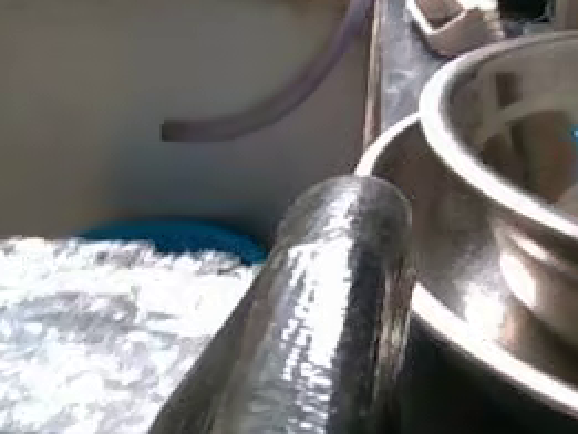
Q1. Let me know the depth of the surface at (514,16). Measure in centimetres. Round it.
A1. about 44cm

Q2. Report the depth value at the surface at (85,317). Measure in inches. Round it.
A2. about 7in

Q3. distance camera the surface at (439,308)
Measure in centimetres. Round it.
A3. about 16cm

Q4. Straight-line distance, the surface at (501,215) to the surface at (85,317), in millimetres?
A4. about 83mm

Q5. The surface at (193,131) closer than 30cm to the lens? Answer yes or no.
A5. no

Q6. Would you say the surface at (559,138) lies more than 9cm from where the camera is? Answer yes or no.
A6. yes

